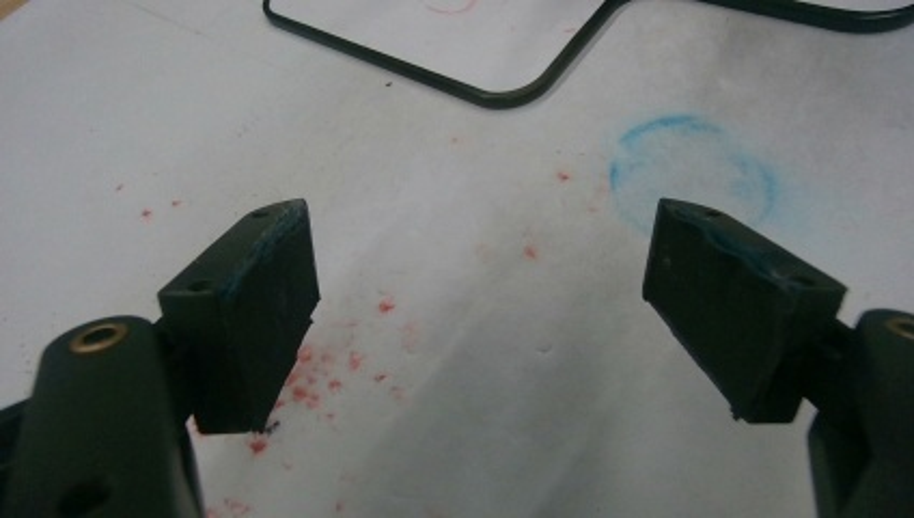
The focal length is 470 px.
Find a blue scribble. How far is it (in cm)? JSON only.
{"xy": [680, 160], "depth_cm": 14.3}
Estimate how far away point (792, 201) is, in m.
0.129
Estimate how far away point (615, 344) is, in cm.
12.0
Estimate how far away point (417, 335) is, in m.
0.132
